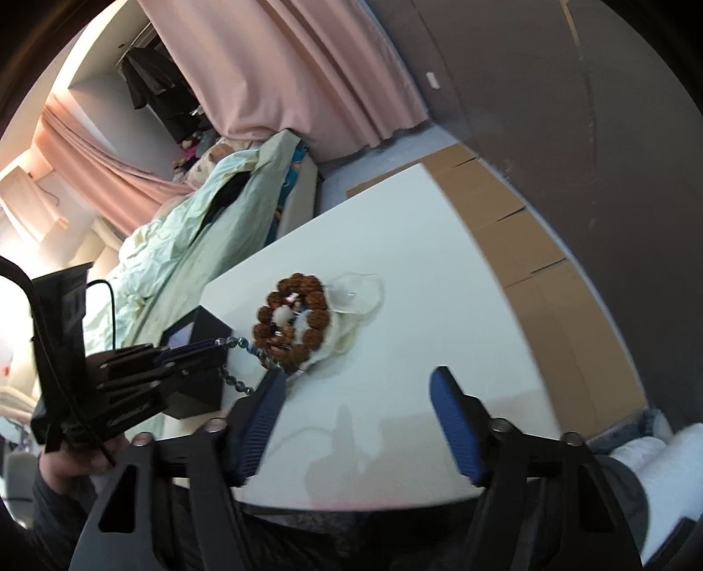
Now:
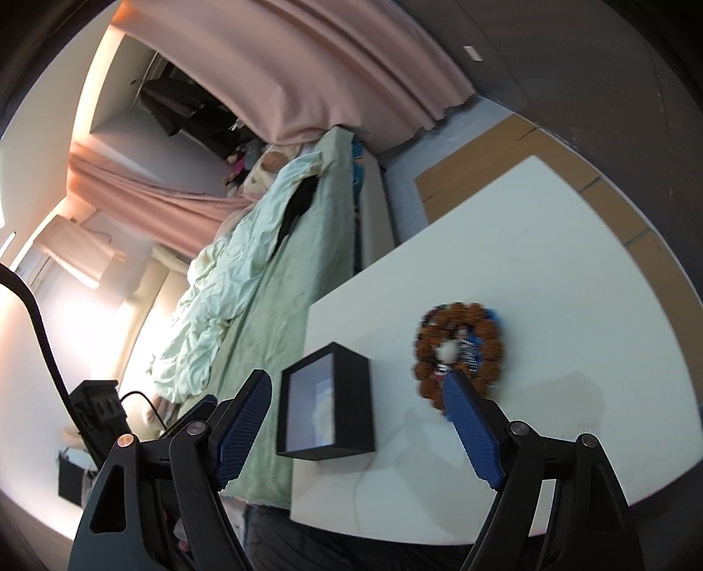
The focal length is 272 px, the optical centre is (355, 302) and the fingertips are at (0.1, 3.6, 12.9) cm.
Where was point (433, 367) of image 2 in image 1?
[268, 329]
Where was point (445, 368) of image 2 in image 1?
[279, 331]
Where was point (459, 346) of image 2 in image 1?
[291, 312]
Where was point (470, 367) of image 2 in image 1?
[294, 332]
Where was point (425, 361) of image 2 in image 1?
[264, 323]
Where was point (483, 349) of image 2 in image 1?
[309, 317]
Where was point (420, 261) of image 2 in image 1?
[294, 249]
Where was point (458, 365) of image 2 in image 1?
[285, 329]
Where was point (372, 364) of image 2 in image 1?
[234, 334]
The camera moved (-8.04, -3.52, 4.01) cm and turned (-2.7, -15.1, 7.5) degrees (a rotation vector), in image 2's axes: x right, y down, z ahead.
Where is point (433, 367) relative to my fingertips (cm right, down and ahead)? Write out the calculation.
Match in image 1: (268, 329)
Lens distortion: too large to triangulate
Estimated depth ~ 22.4 cm
Right of the camera ~ 6.8 cm
Down from the camera ~ 5.6 cm
Offset = (right, down, depth) - fingertips = (6.8, 5.6, 22.4) - (0.1, 3.6, 12.9) = (6.7, 2.0, 9.5) cm
Would the fingertips close on that exact spot? no
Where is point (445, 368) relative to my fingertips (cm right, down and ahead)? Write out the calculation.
Match in image 1: (279, 331)
Lens distortion: too large to triangulate
Estimated depth ~ 21.7 cm
Right of the camera ~ 7.6 cm
Down from the camera ~ 5.6 cm
Offset = (right, down, depth) - fingertips = (7.6, 5.6, 21.7) - (0.1, 3.6, 12.9) = (7.5, 2.0, 8.8) cm
Would the fingertips close on that exact spot? no
